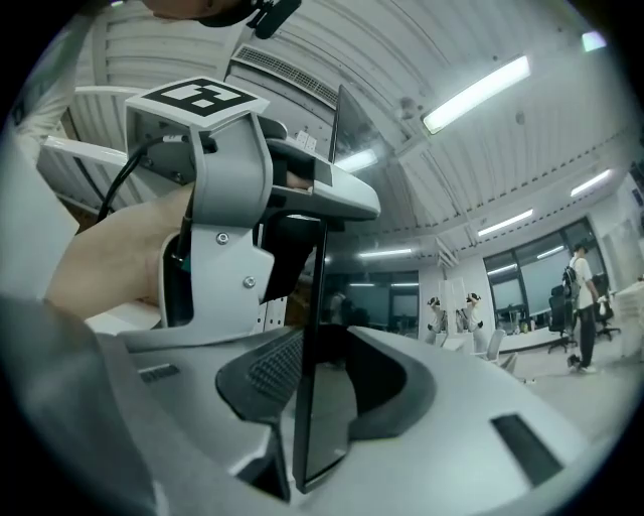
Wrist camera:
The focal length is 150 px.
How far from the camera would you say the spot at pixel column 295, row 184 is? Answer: 0.3 ft
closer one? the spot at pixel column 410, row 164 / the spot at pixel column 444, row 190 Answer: the spot at pixel column 410, row 164
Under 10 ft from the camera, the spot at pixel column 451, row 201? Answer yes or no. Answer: yes
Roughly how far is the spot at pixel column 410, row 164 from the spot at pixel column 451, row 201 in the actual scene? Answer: 3.7 ft
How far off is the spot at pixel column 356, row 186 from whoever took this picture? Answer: 0.4 ft
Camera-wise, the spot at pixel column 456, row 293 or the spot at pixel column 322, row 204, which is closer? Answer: the spot at pixel column 322, row 204
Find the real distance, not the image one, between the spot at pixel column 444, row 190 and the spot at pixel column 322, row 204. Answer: 8.9 ft
